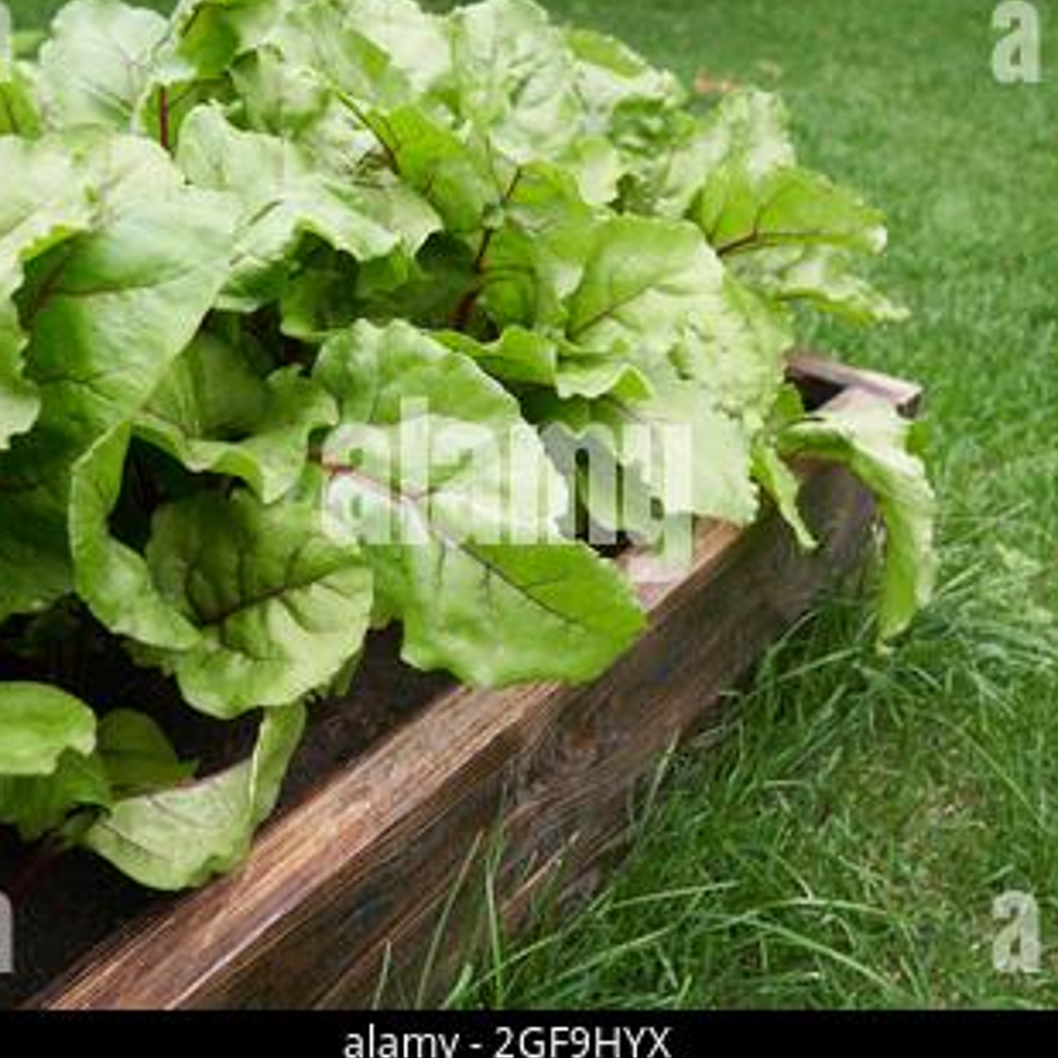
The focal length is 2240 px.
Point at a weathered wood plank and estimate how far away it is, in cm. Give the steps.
Position in the image: (481, 796)
Opposite edges: (63, 1008), (912, 405)
Span in the image = √((912 - 63)² + (1008 - 405)²) = 1041 px
Actual span ≈ 65.0 cm
Distance from the camera = focal length × actual span / span in the image = 2240 × 65.0 / 1041 = 139.9 cm
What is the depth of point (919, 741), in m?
1.84
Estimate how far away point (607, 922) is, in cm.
158.4
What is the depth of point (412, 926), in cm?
139.1
